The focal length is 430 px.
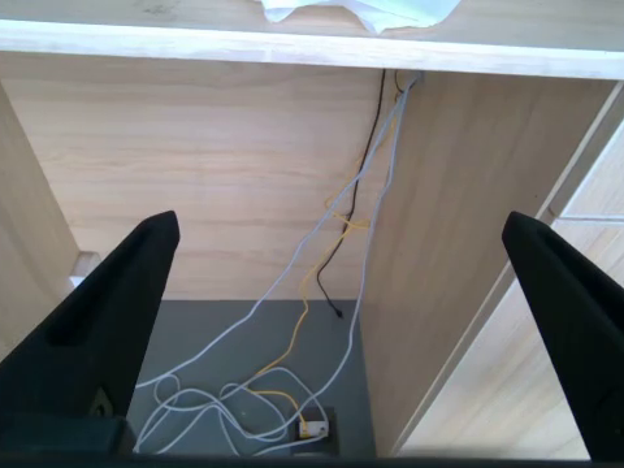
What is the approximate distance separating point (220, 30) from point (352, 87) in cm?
63.4

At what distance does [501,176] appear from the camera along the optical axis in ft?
1.614

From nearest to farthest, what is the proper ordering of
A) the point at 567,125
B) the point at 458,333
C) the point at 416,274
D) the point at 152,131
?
the point at 567,125 → the point at 458,333 → the point at 416,274 → the point at 152,131

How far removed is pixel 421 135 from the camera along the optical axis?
0.750 metres

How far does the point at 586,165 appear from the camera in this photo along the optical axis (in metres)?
0.347

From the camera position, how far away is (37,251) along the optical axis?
3.015 ft

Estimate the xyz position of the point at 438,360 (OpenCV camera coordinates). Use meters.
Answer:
(0.194, 0.194, 0.668)

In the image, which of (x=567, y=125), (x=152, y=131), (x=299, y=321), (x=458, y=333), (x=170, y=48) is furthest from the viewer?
(x=299, y=321)

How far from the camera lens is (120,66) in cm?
80.7

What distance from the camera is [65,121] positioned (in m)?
0.871

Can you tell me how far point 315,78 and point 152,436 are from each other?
2.950 ft

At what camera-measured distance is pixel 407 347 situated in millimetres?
821

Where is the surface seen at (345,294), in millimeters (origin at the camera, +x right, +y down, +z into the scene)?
(98, 178, 1284)

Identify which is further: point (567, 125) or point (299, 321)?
point (299, 321)

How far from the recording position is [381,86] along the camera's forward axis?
83.0 cm

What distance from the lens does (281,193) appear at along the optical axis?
39.83 inches

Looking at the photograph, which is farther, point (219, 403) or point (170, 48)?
point (219, 403)

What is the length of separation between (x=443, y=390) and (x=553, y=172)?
39.1cm

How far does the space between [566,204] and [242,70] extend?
2.021 ft

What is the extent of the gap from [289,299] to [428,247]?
0.655m

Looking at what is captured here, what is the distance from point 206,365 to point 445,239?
778mm

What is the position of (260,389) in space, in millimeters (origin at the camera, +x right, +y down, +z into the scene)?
(-131, 401, 1129)

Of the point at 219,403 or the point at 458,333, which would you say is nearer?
the point at 458,333
